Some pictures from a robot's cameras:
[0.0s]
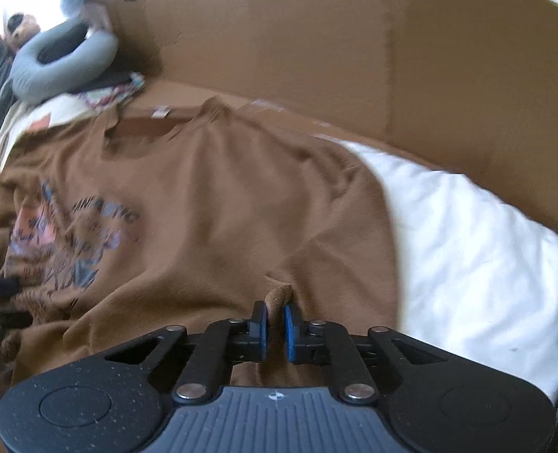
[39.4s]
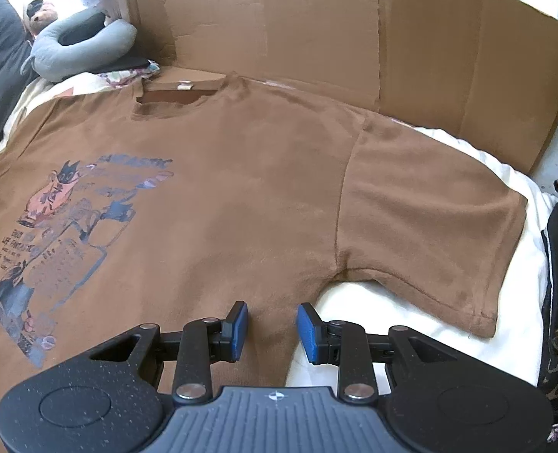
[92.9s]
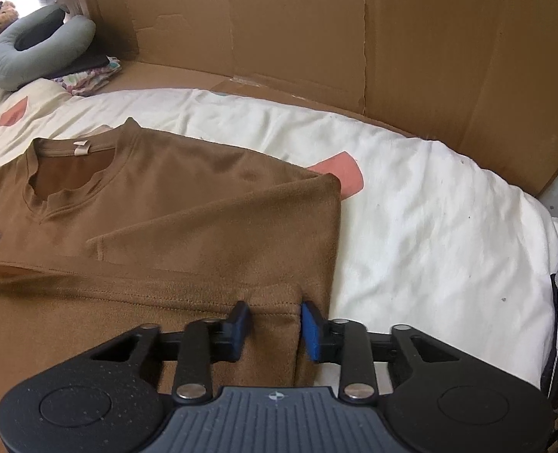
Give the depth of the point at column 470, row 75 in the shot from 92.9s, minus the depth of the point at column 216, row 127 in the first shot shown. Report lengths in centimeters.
-13.0 centimetres
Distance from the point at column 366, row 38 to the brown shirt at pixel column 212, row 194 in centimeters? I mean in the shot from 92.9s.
21.7 centimetres
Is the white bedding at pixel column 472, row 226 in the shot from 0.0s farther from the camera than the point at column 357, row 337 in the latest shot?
yes
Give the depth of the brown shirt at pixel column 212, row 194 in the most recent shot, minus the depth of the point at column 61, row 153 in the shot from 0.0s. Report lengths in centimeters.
-11.9 centimetres
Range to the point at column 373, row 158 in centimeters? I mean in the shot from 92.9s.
24.0 centimetres
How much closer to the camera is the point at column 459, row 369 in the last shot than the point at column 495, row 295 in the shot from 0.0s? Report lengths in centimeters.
10.6 centimetres
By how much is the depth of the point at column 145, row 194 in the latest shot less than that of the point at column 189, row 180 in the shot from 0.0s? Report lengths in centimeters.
4.8 centimetres
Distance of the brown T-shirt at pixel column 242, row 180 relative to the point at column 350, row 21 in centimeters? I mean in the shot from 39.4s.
25.7 centimetres
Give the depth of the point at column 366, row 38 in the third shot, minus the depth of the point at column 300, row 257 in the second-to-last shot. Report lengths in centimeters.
4.1 centimetres
